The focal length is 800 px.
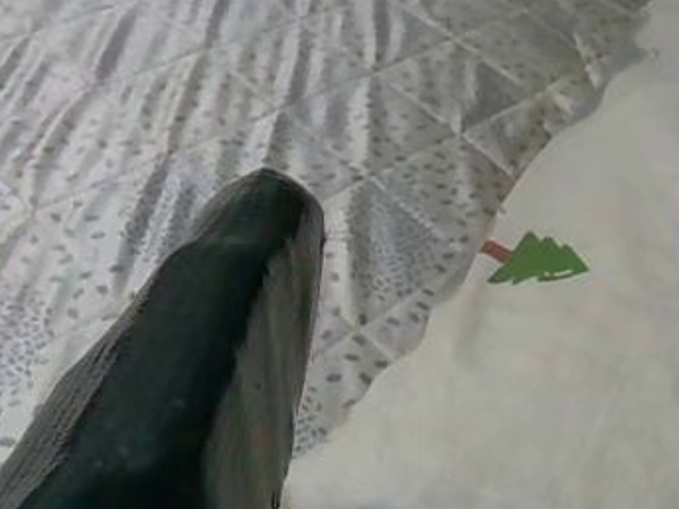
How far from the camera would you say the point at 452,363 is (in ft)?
1.179

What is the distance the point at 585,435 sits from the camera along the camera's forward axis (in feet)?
1.038

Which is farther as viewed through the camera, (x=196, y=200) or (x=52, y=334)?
(x=196, y=200)

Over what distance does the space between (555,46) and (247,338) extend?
72.2 centimetres

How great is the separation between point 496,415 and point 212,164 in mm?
333

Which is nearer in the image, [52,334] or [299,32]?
[52,334]

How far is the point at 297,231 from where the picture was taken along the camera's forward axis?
0.092 meters

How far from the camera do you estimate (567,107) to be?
673 mm

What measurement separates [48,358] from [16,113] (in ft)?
0.736

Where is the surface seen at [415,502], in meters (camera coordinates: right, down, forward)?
(0.031, 0.099, 0.332)

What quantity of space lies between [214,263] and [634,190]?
35.7cm

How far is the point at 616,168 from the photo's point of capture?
1.348ft

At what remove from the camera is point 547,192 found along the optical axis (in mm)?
430

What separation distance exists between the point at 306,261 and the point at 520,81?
2.089 feet

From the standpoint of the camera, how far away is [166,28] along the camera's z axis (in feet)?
2.308

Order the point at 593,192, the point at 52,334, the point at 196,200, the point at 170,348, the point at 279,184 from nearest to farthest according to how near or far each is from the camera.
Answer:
the point at 170,348, the point at 279,184, the point at 593,192, the point at 52,334, the point at 196,200

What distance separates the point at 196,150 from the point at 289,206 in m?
0.526

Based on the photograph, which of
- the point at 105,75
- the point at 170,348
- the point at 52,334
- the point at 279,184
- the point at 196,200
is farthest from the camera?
the point at 105,75

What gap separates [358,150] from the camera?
617 mm

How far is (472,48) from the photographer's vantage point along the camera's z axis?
2.355 feet

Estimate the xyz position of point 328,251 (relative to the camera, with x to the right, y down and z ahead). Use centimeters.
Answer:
(-0.6, -0.2, 55.1)

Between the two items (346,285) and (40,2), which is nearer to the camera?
(346,285)

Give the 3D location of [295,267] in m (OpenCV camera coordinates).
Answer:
(-0.005, 0.001, 0.090)
